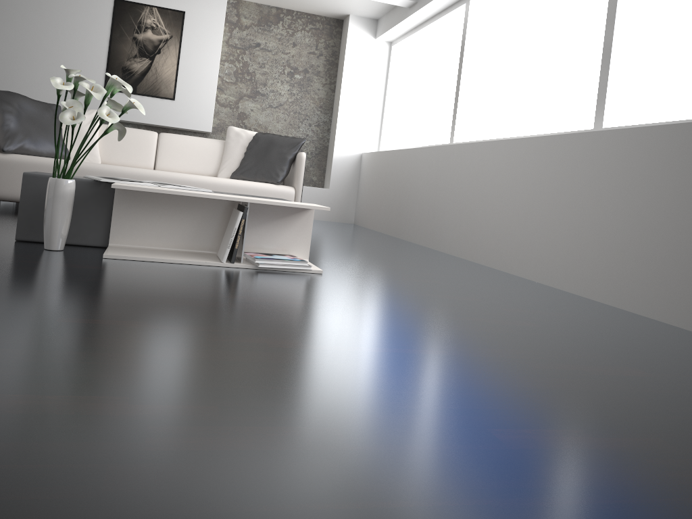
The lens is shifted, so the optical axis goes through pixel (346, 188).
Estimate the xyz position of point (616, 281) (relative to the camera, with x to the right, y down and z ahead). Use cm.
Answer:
(130, 45, 287)

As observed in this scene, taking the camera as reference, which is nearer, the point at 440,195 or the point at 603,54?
the point at 603,54

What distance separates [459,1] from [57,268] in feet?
14.5

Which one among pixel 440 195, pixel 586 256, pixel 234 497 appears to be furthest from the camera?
pixel 440 195

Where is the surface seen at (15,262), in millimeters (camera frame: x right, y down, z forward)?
(-1215, 273, 2186)

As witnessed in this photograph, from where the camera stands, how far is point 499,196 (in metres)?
4.02

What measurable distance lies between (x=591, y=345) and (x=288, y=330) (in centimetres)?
100

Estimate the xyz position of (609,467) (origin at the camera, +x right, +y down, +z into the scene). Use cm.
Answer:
(44, 47, 99)

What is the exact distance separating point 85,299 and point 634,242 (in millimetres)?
2358

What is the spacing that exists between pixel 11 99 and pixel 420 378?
12.9 ft

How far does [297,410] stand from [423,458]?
0.25 meters

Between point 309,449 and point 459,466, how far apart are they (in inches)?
9.3

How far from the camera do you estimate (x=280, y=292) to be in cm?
220

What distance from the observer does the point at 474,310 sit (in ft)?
7.60

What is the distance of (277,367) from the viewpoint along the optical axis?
4.32ft

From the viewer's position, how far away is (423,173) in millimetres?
5325

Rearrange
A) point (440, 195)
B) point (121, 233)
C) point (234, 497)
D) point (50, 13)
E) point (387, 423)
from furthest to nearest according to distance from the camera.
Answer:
point (50, 13) → point (440, 195) → point (121, 233) → point (387, 423) → point (234, 497)

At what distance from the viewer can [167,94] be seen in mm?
6624

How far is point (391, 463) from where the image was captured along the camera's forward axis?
92 centimetres

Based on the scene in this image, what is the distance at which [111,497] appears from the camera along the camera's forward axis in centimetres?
73

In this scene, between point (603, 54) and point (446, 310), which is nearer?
point (446, 310)

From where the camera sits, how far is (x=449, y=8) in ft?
18.7

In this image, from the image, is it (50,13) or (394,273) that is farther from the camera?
(50,13)
